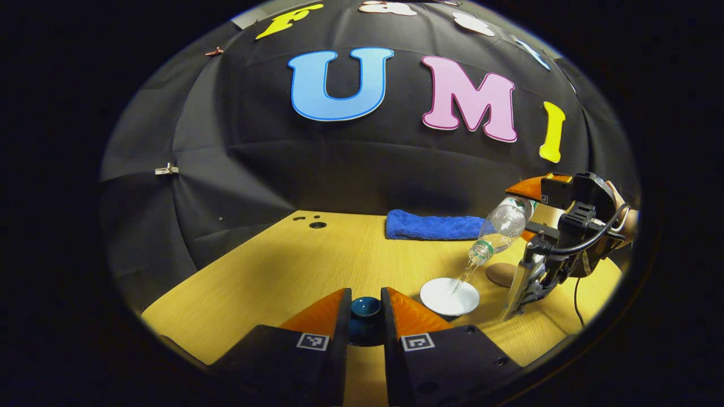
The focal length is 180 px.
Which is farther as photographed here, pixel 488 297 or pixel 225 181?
pixel 225 181

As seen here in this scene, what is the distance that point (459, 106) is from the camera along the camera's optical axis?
412 millimetres

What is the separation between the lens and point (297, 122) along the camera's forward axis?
47.8 cm

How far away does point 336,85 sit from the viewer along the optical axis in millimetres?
412

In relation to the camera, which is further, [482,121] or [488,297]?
[482,121]

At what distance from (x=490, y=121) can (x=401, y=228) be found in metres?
0.481

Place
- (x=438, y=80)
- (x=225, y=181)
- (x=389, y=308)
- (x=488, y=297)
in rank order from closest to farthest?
(x=389, y=308)
(x=488, y=297)
(x=438, y=80)
(x=225, y=181)

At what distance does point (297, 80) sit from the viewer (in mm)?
396

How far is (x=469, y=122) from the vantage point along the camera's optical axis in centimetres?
43.0

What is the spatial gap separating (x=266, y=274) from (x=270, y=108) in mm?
545

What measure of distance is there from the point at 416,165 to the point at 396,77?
323 millimetres

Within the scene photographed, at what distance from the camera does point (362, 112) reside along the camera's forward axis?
1.459 feet

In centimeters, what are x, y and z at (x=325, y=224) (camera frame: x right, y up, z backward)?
(-13.2, -6.2, -58.4)

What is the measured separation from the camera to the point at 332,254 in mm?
398

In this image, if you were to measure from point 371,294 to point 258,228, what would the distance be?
0.631 m

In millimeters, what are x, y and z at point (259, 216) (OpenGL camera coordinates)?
(-437, -44, -665)

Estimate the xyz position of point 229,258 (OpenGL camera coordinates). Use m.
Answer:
(-0.308, -0.132, -0.315)

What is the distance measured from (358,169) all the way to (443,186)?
0.280m

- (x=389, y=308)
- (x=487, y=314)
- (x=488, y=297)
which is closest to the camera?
(x=389, y=308)

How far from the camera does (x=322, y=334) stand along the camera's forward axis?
2.78 inches

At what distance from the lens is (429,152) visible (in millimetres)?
504

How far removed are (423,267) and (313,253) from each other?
0.243 metres

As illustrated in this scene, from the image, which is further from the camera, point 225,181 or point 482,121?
point 225,181
